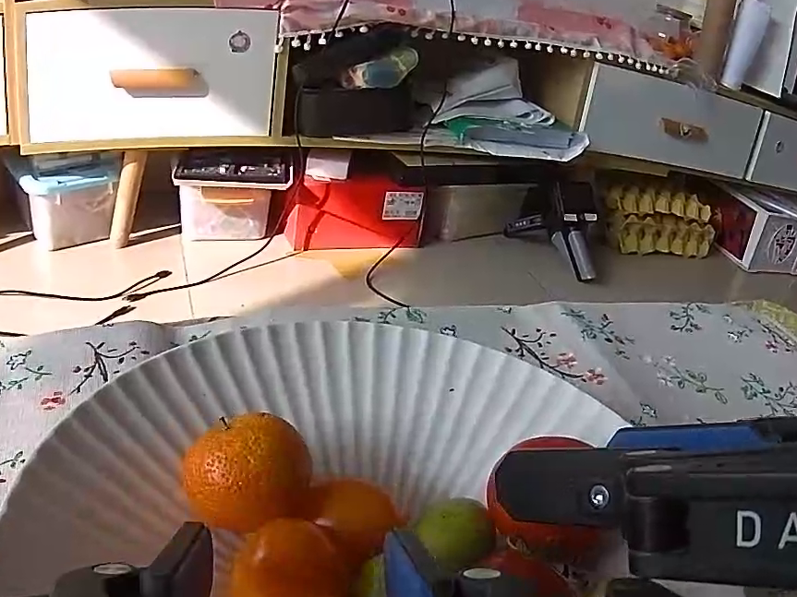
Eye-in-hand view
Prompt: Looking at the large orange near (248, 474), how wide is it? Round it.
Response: roughly 4 cm

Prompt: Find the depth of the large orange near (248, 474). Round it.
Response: roughly 18 cm

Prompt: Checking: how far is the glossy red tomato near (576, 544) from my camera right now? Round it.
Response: roughly 17 cm

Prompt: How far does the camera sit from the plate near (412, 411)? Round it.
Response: roughly 23 cm

